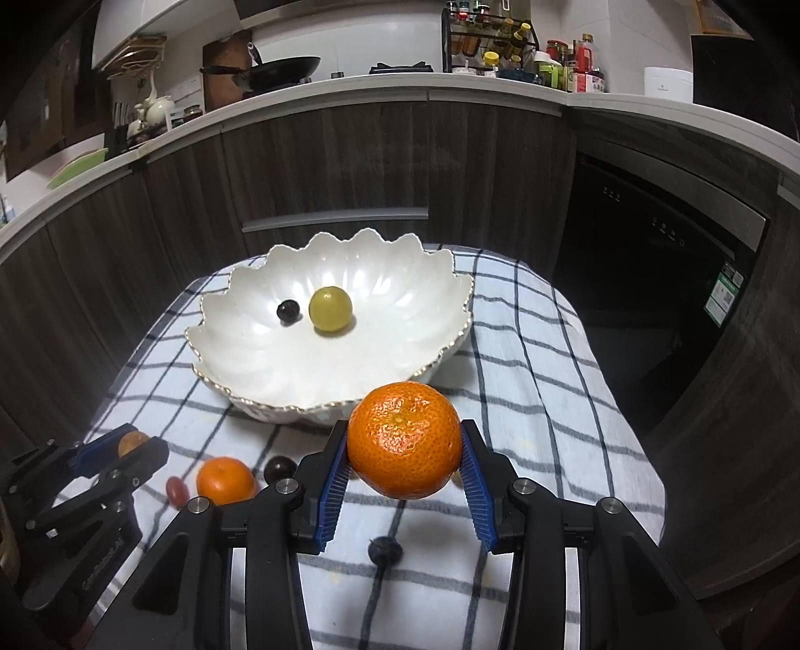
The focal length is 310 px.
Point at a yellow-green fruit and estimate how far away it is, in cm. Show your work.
Pixel: (329, 305)
Edges: (330, 286), (330, 332)
Size in the image = 332 − 286 = 46 px
True size ≈ 4.7 cm
Depth = focal length × true size / size in the image = 310 × 4.7 / 46 = 31.7 cm
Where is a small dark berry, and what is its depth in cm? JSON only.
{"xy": [279, 468], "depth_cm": 19.2}
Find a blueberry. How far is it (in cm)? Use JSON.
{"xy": [384, 551], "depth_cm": 15.7}
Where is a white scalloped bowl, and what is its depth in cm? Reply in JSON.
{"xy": [412, 317], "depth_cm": 33.0}
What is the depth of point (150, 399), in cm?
25.6
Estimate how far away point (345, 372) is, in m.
0.281
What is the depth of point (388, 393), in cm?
10.6
